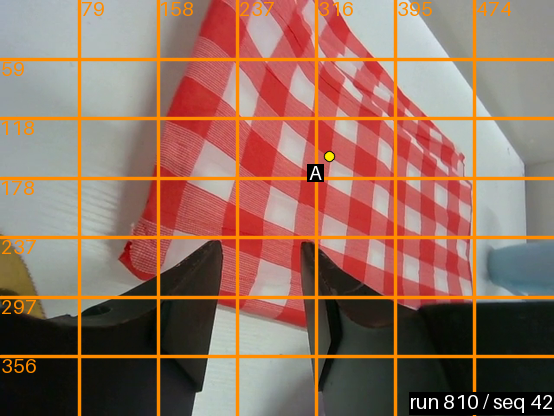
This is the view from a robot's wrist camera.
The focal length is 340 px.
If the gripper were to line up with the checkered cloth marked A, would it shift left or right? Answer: Right
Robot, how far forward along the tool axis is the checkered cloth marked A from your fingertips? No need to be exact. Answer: 14 centimetres
